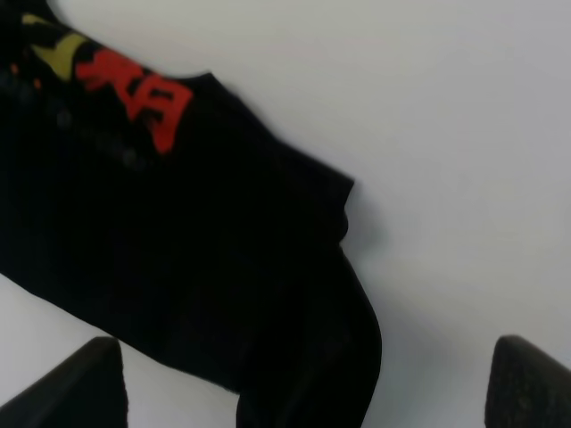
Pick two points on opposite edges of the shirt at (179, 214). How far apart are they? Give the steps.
Physical size ≈ 14.9 cm
Opposite edges: (105, 331), (248, 108)
Apparent size = √((248 - 105)² + (331 - 108)²) = 265 px
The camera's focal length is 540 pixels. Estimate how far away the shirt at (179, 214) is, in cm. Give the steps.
Distance = focal length × physical size / apparent size = 540 × 14.9 / 265 = 30.4 cm
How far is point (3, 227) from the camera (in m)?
0.301
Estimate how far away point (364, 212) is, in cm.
32.2
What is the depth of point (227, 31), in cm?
30.8
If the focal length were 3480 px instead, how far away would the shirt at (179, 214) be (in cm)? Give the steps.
Distance = focal length × physical size / apparent size = 3480 × 14.9 / 265 = 195.7 cm
